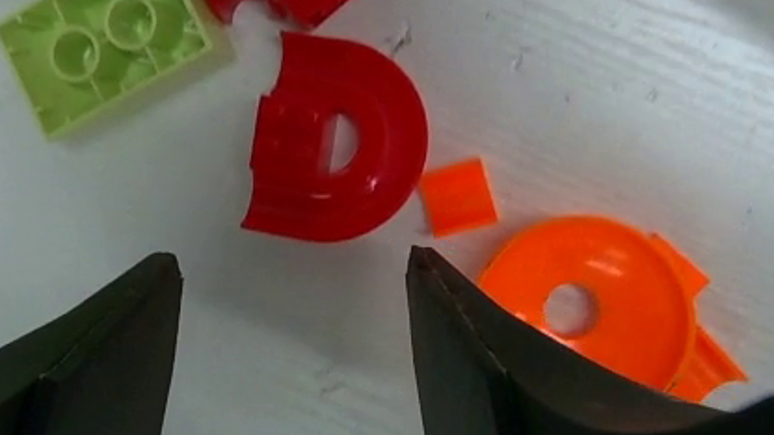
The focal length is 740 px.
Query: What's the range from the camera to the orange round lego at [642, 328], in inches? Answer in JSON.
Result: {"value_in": 6.3}
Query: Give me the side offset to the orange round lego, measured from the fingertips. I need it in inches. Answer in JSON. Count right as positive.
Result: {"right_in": 3.0}
